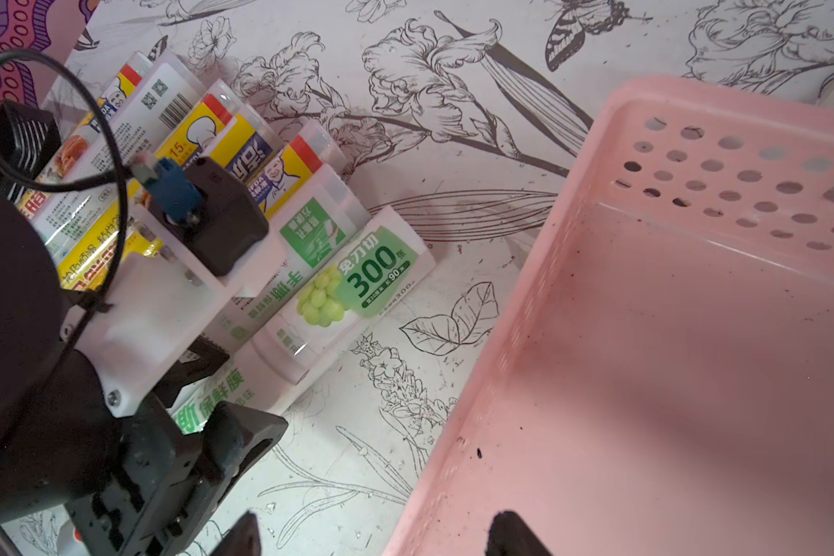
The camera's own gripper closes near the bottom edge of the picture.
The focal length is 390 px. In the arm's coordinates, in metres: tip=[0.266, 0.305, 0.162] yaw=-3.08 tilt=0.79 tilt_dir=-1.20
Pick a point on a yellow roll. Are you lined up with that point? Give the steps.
Yellow roll: at (246, 138)
Where the gripper would land if lowered vertically: (427, 495)
Error right in the picture ≈ -0.140 m
Error up in the picture ≈ 0.225 m
Picture right, in the arm's axes = (cos(yaw), sin(yaw)) = (cos(-3.08), sin(-3.08)) = (-0.998, -0.062)
Picture up, in the arm's axes = (-sin(yaw), cos(yaw)) = (0.062, -0.998)
Move = error right · picture right + error up · picture up = -0.140 · (-0.998, -0.062) + 0.225 · (0.062, -0.998) = (0.154, -0.216) m
Target = tip + move = (0.266, 0.305) + (0.154, -0.216) = (0.420, 0.089) m
Distance to move = √(0.154² + (-0.216)²) = 0.265 m
Lined up (within 0.02 m)? 0.265 ≥ 0.02, so no
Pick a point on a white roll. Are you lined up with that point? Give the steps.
White roll: at (170, 104)
Where the gripper would land if lowered vertically: (427, 495)
Error right in the picture ≈ -0.216 m
Error up in the picture ≈ 0.270 m
Picture right, in the arm's axes = (cos(yaw), sin(yaw)) = (cos(-3.08), sin(-3.08)) = (-0.998, -0.062)
Picture up, in the arm's axes = (-sin(yaw), cos(yaw)) = (0.062, -0.998)
Move = error right · picture right + error up · picture up = -0.216 · (-0.998, -0.062) + 0.270 · (0.062, -0.998) = (0.232, -0.256) m
Target = tip + move = (0.266, 0.305) + (0.232, -0.256) = (0.498, 0.049) m
Distance to move = √(0.232² + (-0.256)²) = 0.345 m
Lined up (within 0.02 m)? 0.345 ≥ 0.02, so no
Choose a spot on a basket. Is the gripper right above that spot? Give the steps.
Basket: at (730, 174)
Where the gripper would land if lowered vertically: (427, 495)
Error right in the picture ≈ 0.139 m
Error up in the picture ≈ 0.131 m
Picture right, in the arm's axes = (cos(yaw), sin(yaw)) = (cos(-3.08), sin(-3.08)) = (-0.998, -0.062)
Picture up, in the arm's axes = (-sin(yaw), cos(yaw)) = (0.062, -0.998)
Move = error right · picture right + error up · picture up = 0.139 · (-0.998, -0.062) + 0.131 · (0.062, -0.998) = (-0.131, -0.139) m
Target = tip + move = (0.266, 0.305) + (-0.131, -0.139) = (0.135, 0.166) m
Distance to move = √((-0.131)² + (-0.139)²) = 0.191 m
Lined up (within 0.02 m)? 0.191 ≥ 0.02, so no
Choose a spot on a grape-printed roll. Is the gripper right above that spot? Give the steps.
Grape-printed roll: at (347, 288)
Where the gripper would land if lowered vertically: (427, 495)
Error right in the picture ≈ -0.050 m
Error up in the picture ≈ 0.099 m
Picture right, in the arm's axes = (cos(yaw), sin(yaw)) = (cos(-3.08), sin(-3.08)) = (-0.998, -0.062)
Picture up, in the arm's axes = (-sin(yaw), cos(yaw)) = (0.062, -0.998)
Move = error right · picture right + error up · picture up = -0.050 · (-0.998, -0.062) + 0.099 · (0.062, -0.998) = (0.056, -0.096) m
Target = tip + move = (0.266, 0.305) + (0.056, -0.096) = (0.322, 0.209) m
Distance to move = √(0.056² + (-0.096)²) = 0.111 m
Lined up (within 0.02 m)? 0.111 ≥ 0.02, so no
